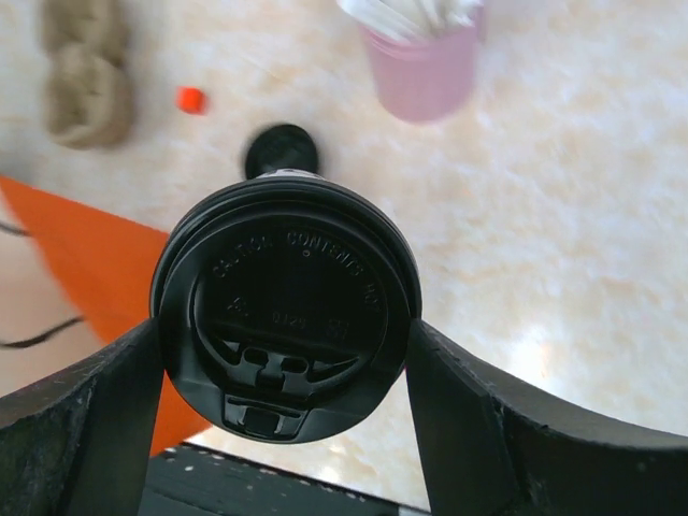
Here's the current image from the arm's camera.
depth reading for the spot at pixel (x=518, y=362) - 48.2 centimeters
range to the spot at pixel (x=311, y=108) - 55.5 centimeters
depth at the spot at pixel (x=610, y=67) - 50.1 centimeters
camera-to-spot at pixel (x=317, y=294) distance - 13.7 centimeters
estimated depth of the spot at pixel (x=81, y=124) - 57.2 centimeters
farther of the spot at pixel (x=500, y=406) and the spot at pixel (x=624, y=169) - The spot at pixel (x=624, y=169)
